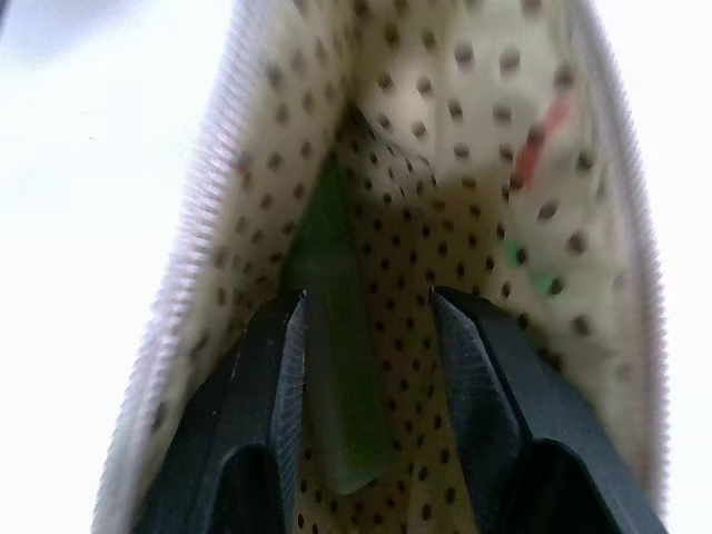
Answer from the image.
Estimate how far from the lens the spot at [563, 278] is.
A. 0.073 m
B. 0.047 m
A
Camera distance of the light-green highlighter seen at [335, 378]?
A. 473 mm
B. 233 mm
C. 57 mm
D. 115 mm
D
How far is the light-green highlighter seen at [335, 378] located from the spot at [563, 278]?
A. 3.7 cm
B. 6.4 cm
B
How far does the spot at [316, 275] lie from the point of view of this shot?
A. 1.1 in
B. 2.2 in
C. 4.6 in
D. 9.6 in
C
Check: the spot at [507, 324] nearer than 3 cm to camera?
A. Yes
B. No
B
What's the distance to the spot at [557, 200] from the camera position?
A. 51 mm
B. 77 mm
B
